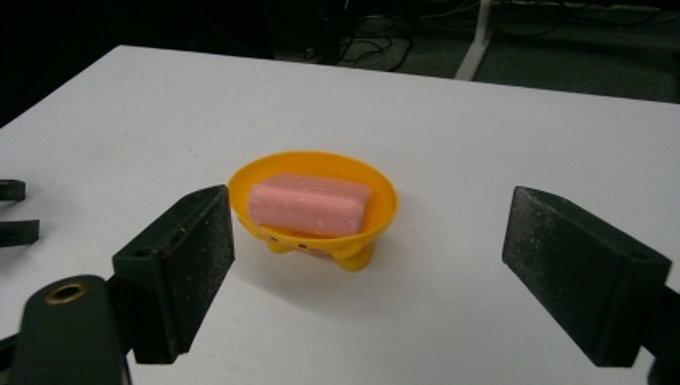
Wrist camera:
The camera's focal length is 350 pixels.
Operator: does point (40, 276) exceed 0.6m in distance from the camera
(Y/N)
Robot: N.
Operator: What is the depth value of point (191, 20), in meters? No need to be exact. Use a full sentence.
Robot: Point (191, 20) appears at a camera distance of 1.06m.
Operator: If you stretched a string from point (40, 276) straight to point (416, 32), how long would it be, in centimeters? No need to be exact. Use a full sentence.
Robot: Point (40, 276) and point (416, 32) are 178cm apart.
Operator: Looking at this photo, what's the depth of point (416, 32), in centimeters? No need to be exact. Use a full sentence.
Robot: Point (416, 32) appears at a camera distance of 172cm.
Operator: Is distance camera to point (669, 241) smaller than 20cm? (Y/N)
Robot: N.
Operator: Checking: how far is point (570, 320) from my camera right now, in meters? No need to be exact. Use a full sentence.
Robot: From where the picture was taken, point (570, 320) is about 0.07m away.
